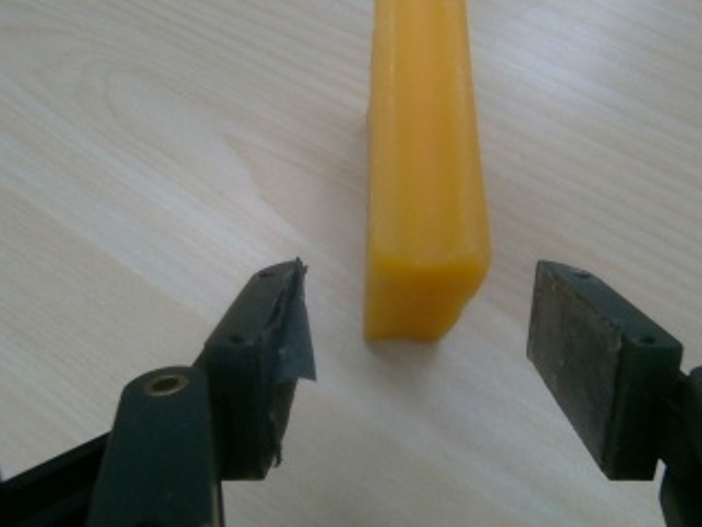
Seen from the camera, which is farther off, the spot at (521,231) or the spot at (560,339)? the spot at (521,231)
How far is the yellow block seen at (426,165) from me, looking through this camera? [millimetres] 118 millimetres
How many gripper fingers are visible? Two
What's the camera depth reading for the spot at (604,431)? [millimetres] 74 millimetres
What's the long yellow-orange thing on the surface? It's a long, waxy-looking bar or block with a blunt end.
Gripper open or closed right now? Open
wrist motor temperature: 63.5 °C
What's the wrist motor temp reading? 63.5 °C
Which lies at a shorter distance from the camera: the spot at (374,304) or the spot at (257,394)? the spot at (257,394)
